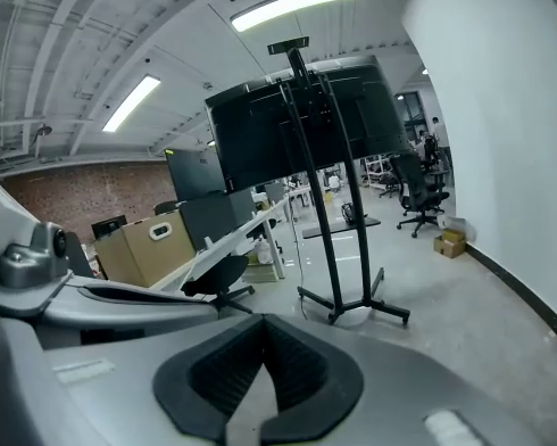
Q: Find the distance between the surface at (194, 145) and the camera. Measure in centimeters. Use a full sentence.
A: The estimated depth of the surface at (194, 145) from the camera is 368.6 cm.
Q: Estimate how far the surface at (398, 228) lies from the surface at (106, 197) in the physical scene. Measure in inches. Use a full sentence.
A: The distance from the surface at (106, 197) to the surface at (398, 228) is 189.4 in.
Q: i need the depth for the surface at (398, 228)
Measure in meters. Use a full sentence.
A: From the lens, the surface at (398, 228) is about 2.160 m away.
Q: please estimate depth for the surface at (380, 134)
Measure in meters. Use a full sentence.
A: The z-distance from the camera to the surface at (380, 134) is 0.878 m.
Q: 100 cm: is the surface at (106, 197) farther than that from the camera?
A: Yes
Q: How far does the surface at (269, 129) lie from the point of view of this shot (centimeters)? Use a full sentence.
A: From where the picture was taken, the surface at (269, 129) is about 93.9 cm away.
